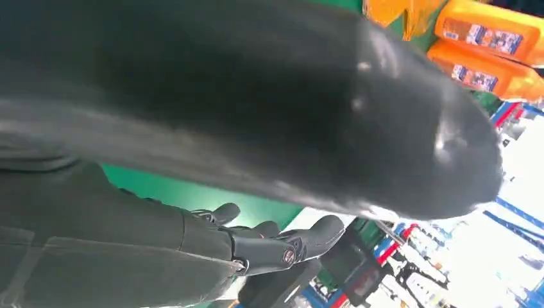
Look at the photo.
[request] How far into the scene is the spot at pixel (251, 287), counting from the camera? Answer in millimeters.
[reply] 801 millimeters
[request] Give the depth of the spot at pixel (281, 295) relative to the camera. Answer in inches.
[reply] 30.2 inches
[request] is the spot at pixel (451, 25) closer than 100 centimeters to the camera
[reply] Yep
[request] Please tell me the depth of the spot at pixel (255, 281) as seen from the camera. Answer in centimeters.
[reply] 80.0 centimeters
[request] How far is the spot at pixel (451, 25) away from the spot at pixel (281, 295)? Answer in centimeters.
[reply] 81.6 centimeters
